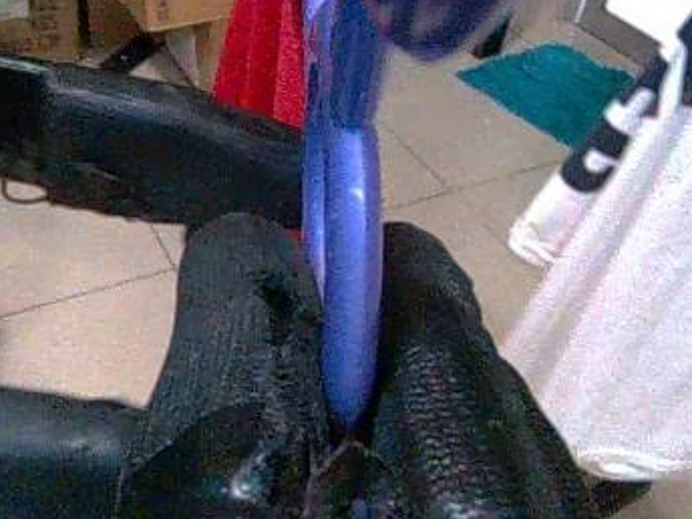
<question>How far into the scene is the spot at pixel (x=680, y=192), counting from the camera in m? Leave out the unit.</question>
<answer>0.620</answer>
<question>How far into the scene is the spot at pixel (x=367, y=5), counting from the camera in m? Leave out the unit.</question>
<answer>0.066</answer>
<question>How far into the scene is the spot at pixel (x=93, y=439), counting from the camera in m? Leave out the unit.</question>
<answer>0.103</answer>
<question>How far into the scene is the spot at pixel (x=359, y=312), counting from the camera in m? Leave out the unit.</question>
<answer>0.069</answer>
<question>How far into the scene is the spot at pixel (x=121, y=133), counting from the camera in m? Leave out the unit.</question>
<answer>0.140</answer>
